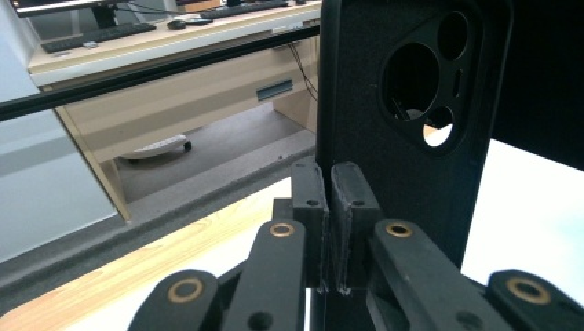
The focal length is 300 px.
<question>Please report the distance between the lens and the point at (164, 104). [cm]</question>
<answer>130 centimetres</answer>
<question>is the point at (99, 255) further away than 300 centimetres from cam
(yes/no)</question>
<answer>no</answer>
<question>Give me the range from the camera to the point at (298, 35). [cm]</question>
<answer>113 centimetres</answer>
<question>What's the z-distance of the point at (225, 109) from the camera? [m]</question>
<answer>1.47 metres</answer>
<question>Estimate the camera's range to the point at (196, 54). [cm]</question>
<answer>98 centimetres</answer>
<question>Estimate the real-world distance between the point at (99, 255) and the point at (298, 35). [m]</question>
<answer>1.23 metres</answer>
